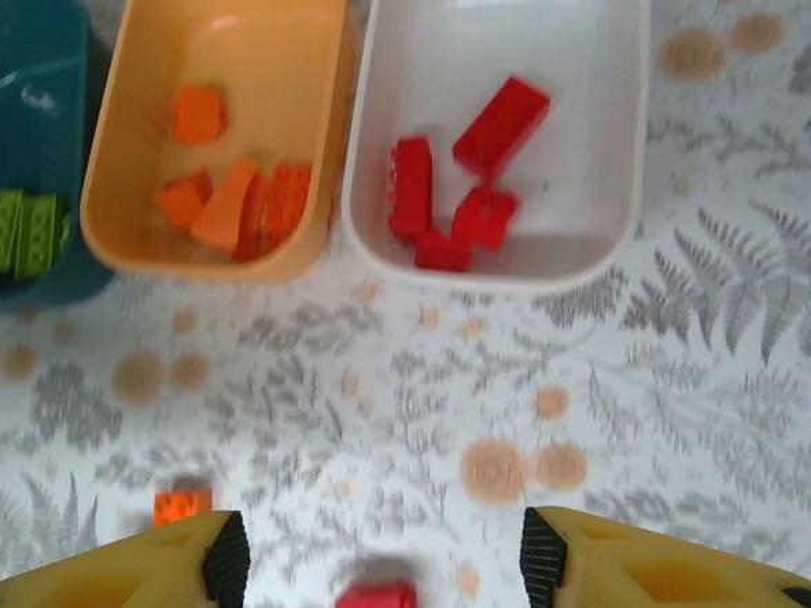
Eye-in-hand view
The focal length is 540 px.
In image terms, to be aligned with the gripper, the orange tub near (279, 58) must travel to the right.
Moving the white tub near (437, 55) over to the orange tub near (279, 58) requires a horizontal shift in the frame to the left.
